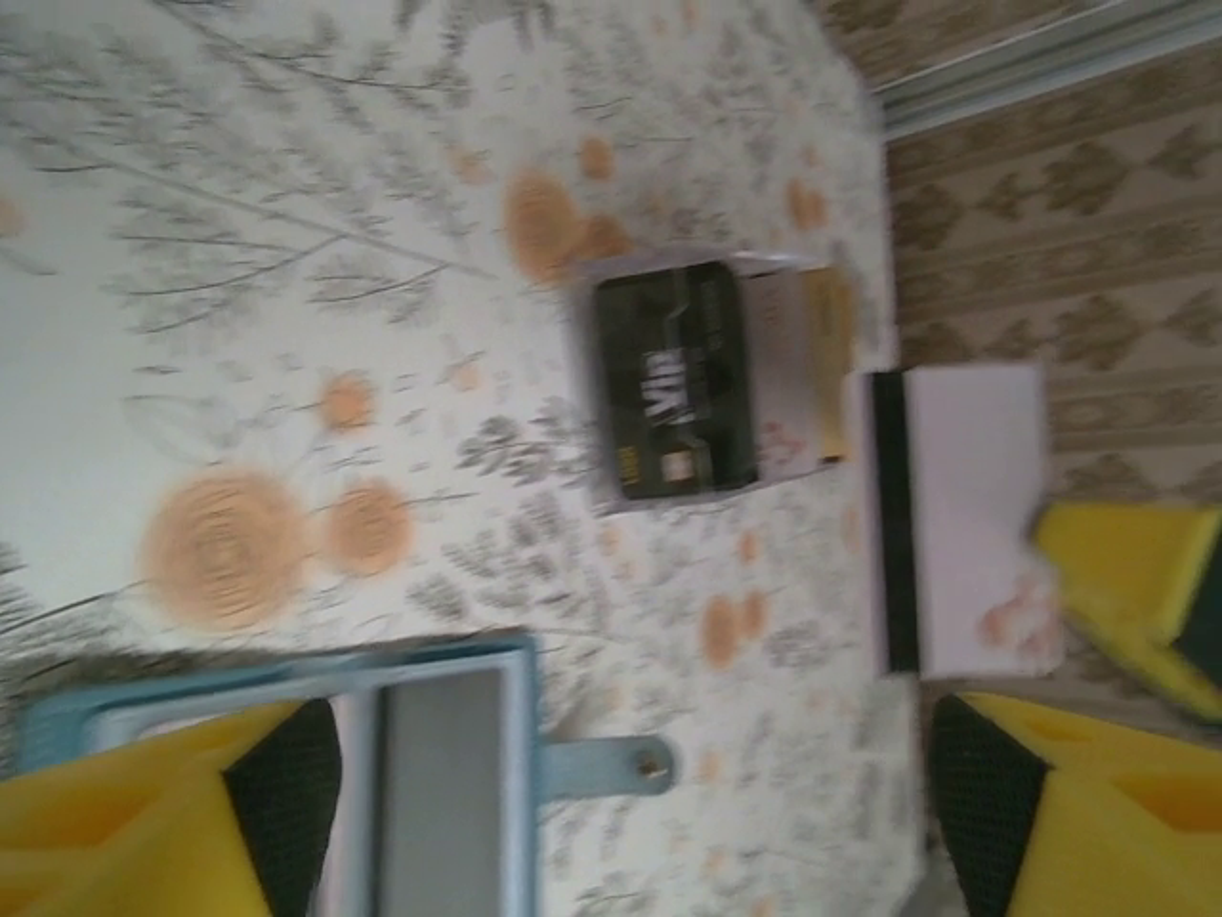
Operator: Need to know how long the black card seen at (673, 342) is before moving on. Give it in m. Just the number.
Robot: 0.090
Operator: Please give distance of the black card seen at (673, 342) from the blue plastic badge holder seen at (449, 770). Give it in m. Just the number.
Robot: 0.177
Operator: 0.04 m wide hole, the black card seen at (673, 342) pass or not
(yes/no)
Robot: no
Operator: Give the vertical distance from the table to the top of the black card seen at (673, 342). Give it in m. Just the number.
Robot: 0.057
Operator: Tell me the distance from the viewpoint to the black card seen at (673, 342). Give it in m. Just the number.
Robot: 0.301
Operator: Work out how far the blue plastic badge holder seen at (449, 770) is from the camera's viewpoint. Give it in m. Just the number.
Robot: 0.229
